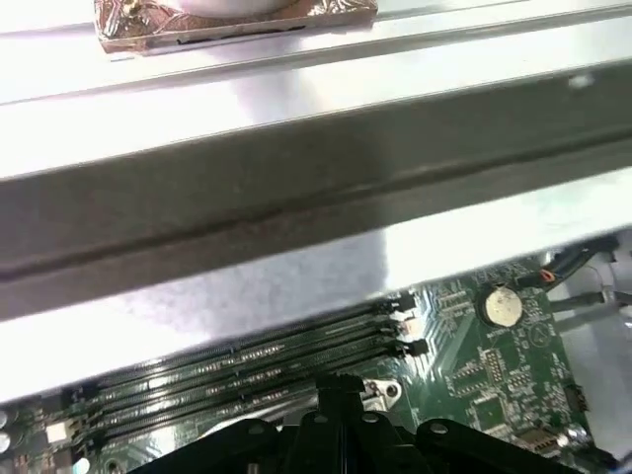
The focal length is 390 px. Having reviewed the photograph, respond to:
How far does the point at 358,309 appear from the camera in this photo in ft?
0.621

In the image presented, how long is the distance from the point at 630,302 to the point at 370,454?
0.222m

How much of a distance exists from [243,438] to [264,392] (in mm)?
85

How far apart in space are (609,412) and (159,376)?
24.2 centimetres

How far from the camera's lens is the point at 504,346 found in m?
0.200

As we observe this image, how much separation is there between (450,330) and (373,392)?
0.051m

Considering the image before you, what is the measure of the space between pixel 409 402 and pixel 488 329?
5.6cm

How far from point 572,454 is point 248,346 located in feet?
0.567

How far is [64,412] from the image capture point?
15.2 cm

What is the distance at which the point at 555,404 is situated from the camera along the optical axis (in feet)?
0.654

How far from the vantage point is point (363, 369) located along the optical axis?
7.33 inches

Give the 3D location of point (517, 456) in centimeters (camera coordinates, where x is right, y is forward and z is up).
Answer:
(4.4, 8.4, -4.7)

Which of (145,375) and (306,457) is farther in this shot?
(145,375)

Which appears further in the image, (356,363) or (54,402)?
(356,363)

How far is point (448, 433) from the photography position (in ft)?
0.324

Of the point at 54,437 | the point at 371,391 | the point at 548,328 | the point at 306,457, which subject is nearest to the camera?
the point at 306,457

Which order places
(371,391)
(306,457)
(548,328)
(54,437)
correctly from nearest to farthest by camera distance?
(306,457)
(54,437)
(371,391)
(548,328)

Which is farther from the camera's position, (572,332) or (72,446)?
(572,332)

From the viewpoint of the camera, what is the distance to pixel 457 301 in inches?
7.85

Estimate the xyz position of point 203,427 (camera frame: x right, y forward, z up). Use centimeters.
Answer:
(-4.8, 16.9, -8.0)

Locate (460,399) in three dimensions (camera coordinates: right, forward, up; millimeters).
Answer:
(72, 192, -78)

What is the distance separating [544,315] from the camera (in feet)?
0.675

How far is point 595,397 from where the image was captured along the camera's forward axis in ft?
0.715
